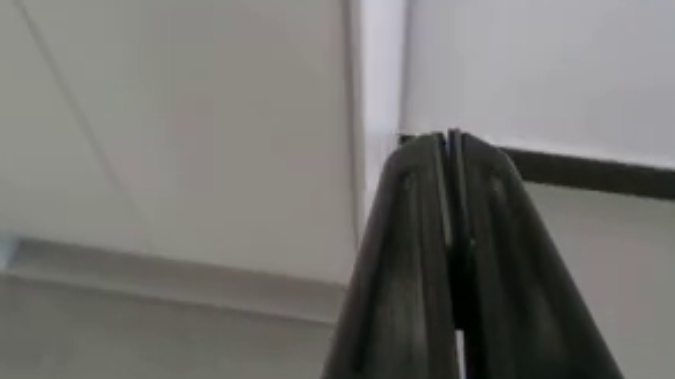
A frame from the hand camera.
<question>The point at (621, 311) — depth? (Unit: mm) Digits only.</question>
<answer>1172</answer>
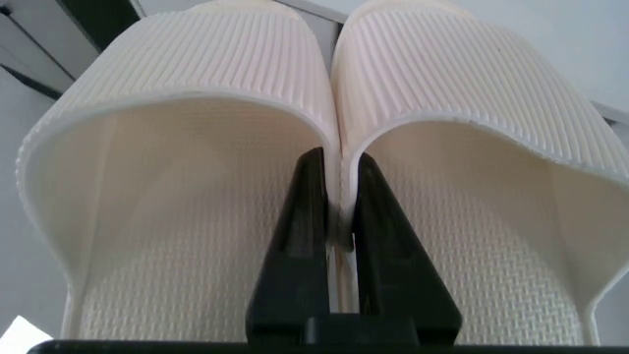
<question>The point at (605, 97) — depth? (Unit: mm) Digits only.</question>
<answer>323</answer>
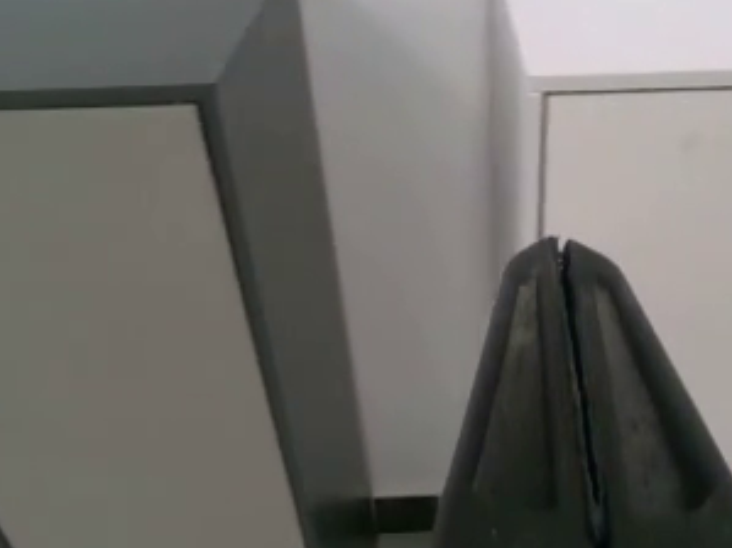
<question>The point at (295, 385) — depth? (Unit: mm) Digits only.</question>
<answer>712</answer>
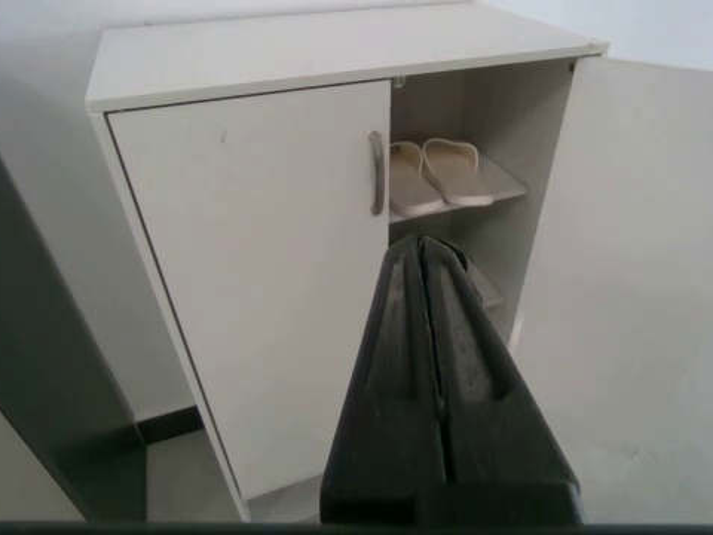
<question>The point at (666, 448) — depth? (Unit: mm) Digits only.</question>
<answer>1149</answer>
